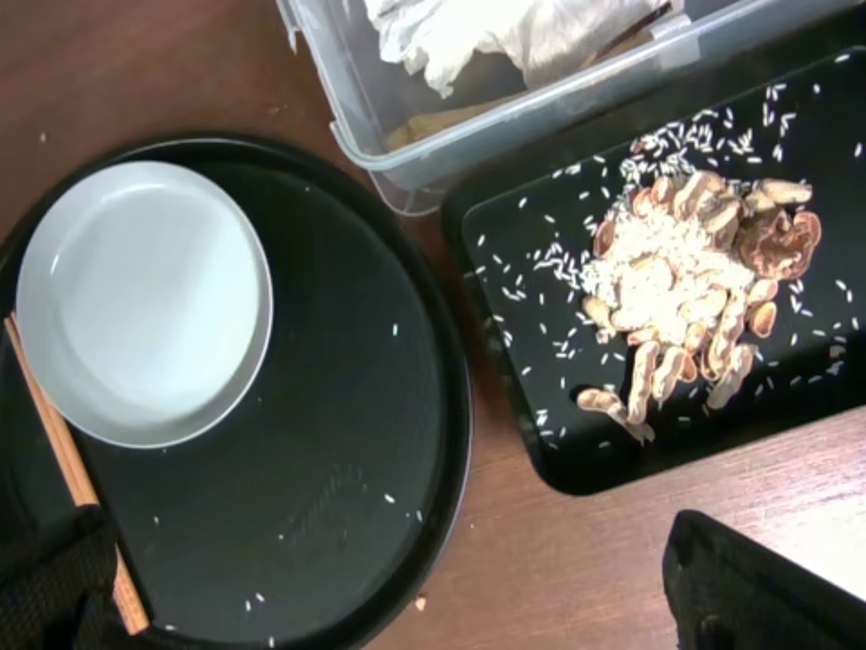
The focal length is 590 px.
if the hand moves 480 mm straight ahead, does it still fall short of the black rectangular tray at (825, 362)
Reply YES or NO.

NO.

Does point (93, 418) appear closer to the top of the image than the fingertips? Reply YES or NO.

YES.

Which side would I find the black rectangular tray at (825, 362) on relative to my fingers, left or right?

Right.

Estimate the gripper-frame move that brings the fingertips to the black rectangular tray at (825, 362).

Right: 243 mm / down: 83 mm / forward: 215 mm.

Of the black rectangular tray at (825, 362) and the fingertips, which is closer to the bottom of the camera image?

The fingertips.

